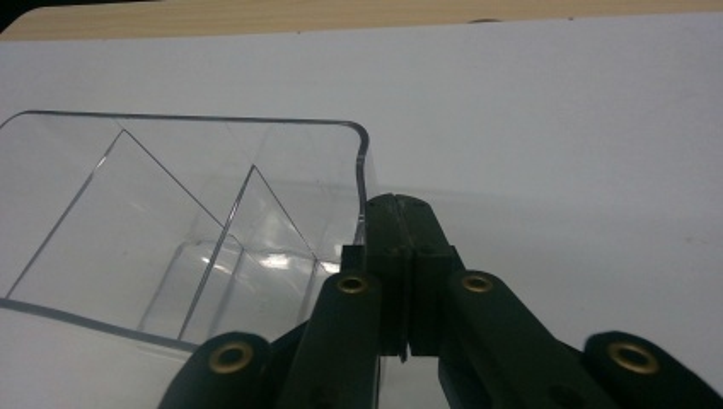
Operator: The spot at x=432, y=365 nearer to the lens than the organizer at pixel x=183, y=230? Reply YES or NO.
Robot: YES
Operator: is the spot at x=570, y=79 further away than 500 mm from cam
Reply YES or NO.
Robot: NO
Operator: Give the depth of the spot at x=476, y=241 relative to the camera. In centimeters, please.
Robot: 18.2 cm
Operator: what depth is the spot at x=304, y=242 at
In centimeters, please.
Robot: 19.1 cm
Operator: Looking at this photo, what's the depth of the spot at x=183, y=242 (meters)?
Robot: 0.209 m
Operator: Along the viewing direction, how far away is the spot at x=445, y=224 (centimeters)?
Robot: 18.9 cm
